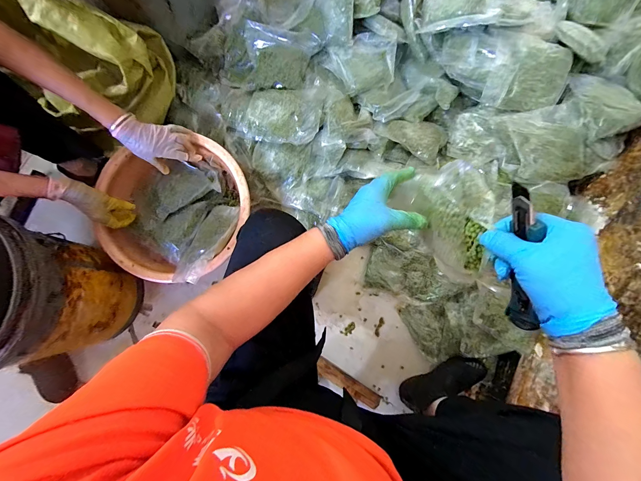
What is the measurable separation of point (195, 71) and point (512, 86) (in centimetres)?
96.1

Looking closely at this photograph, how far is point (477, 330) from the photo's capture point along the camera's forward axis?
2.404 ft

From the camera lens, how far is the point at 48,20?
57.4 centimetres

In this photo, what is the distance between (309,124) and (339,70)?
19.7cm

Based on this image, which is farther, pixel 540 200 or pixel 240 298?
pixel 540 200

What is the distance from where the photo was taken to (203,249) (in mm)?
649

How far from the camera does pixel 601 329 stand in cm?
21.4

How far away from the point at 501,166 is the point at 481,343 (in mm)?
480

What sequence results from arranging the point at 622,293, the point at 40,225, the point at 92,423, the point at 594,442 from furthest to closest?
the point at 40,225
the point at 622,293
the point at 594,442
the point at 92,423

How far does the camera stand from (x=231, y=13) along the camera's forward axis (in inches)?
33.72

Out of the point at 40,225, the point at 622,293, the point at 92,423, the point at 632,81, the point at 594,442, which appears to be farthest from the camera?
the point at 40,225

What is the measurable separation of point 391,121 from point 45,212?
1.086m

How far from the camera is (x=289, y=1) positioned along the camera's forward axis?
814 mm

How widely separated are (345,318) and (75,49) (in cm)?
118.4

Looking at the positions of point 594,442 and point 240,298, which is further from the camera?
point 240,298

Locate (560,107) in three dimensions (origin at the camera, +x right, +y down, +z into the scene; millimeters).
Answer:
(635, -352, 737)

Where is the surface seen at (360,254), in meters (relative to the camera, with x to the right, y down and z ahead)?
(0.122, 0.042, 0.858)

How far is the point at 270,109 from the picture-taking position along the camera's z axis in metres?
0.745

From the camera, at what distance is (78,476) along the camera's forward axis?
0.158m

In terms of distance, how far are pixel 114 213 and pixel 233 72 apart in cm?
53.6

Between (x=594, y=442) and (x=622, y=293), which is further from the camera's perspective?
(x=622, y=293)

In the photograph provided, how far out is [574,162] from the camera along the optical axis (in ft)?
2.290

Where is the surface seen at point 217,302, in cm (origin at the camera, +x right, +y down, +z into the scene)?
(-12.0, 7.2, 32.5)
